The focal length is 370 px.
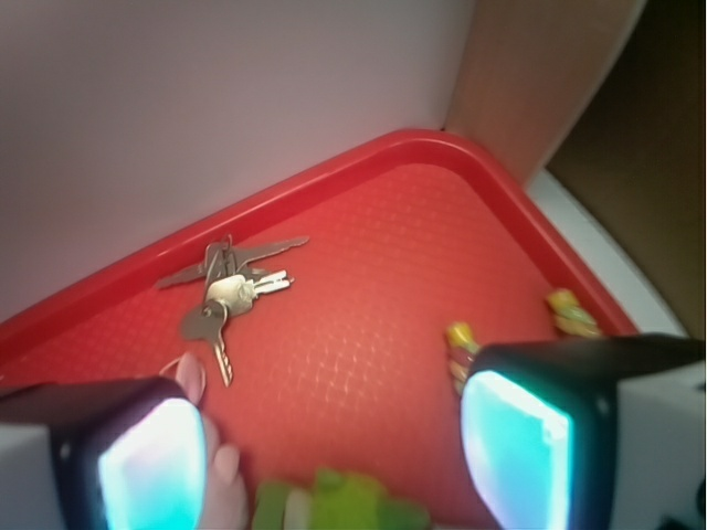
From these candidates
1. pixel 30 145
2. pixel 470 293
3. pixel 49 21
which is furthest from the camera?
pixel 470 293

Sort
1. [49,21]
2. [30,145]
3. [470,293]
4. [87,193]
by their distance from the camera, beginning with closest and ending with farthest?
[49,21] < [30,145] < [87,193] < [470,293]

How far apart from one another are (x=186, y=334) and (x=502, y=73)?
9.16 inches

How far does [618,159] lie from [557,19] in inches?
3.69

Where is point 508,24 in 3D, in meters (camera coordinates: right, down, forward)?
(0.087, -0.124, 0.173)

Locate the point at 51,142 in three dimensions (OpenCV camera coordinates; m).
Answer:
(-0.119, -0.053, 0.143)

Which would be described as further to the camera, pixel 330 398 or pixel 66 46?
pixel 330 398

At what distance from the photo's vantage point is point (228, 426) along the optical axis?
7.55 inches

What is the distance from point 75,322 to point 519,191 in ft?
0.945

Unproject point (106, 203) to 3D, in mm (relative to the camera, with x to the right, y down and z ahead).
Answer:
(-118, -34, 183)

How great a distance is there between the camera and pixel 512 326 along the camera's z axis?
0.673ft

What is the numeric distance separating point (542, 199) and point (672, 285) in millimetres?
92

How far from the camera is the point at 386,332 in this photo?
207 millimetres

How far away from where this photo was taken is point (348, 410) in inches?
7.56

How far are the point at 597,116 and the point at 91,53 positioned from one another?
0.251 metres

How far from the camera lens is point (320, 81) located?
18.6cm

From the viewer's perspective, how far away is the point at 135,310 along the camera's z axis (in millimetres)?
221

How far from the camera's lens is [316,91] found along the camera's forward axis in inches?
7.47

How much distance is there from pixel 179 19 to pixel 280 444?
197 mm

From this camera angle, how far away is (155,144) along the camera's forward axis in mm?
170

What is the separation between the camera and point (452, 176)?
247mm

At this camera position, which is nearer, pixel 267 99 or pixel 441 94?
pixel 267 99
